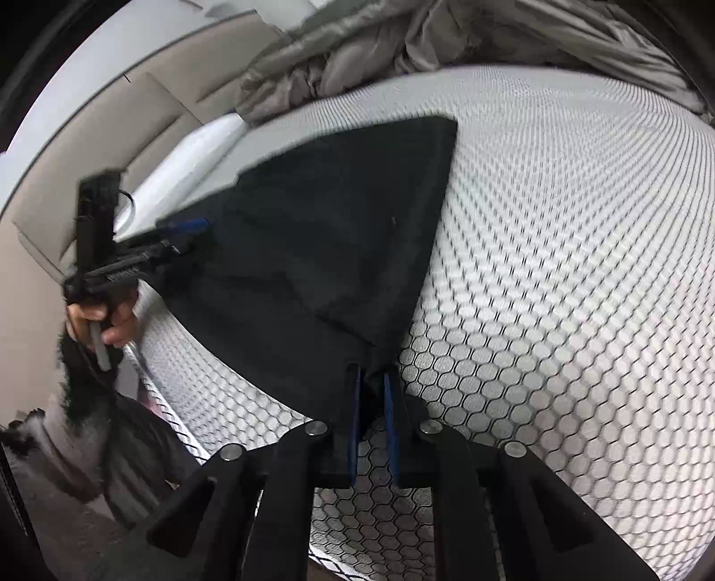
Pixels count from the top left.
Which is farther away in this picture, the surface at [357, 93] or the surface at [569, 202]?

The surface at [357, 93] lies farther out.

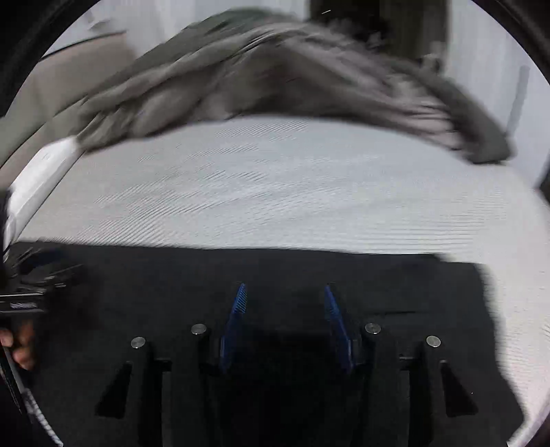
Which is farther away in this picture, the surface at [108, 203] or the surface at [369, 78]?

The surface at [369, 78] lies farther out.

